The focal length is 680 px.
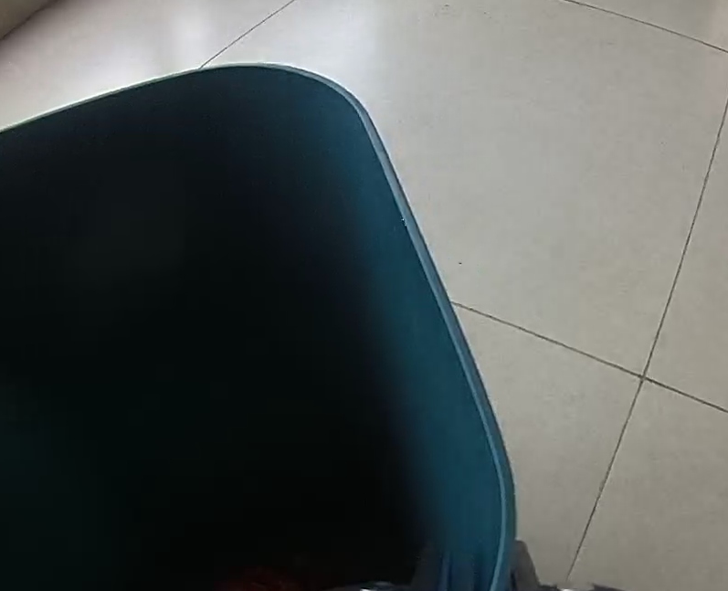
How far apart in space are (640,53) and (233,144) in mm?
724

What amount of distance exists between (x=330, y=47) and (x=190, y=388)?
616 millimetres

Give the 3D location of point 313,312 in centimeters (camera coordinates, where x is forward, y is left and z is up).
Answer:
(26.5, 2.0, -0.6)

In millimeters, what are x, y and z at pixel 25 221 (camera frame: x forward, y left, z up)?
(232, 127, 31)

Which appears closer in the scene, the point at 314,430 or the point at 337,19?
the point at 314,430

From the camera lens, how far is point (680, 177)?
619 millimetres

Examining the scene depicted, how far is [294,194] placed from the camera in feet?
0.76

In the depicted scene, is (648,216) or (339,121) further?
(648,216)

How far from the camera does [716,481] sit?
1.349 ft

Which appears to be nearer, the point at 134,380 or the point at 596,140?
the point at 134,380

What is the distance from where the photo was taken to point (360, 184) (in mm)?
200

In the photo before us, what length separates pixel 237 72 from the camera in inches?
8.19

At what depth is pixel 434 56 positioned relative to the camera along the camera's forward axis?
30.62 inches

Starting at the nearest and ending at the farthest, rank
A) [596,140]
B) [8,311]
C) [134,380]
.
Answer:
[8,311]
[134,380]
[596,140]

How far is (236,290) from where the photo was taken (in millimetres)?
268

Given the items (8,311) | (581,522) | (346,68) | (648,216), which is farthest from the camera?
(346,68)

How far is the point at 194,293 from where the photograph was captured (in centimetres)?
26.8

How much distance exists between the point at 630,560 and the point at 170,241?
0.33 metres

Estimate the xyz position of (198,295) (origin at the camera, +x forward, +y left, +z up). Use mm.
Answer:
(269, 66, 1)

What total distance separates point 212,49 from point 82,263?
66.1cm

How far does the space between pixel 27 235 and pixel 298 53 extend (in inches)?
24.78

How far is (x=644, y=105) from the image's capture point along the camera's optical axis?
704 mm

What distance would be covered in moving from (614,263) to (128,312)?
0.42m
